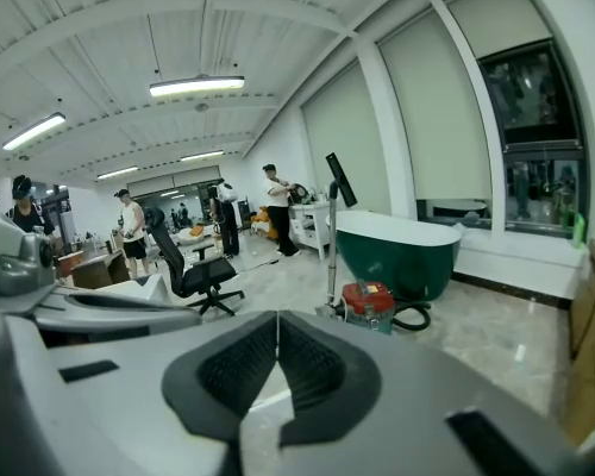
Check whether the vacuum cleaner at [371, 300] lies at a greater depth than the surface at [331, 98]. Format: JSON

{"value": false}

Camera-wise, the surface at [167, 262] or the surface at [277, 108], which is closer? Format: JSON

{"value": "surface at [167, 262]"}

what is distance between the surface at [237, 70] and the vacuum cleaner at [371, 300]
I need it in m. Format: JSON

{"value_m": 2.99}

The surface at [238, 176] is it farther from camera than the surface at [434, 177]? Format: JSON

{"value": true}

please estimate depth for the surface at [237, 70]
I need it in m. Format: JSON

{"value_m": 1.77}

The surface at [261, 260] is how far from the camera? I need it in m. Format: JSON

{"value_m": 2.89}

How far is the surface at [434, 177] located from the surface at [238, 176]? I need it in m. Format: JSON

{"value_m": 4.75}

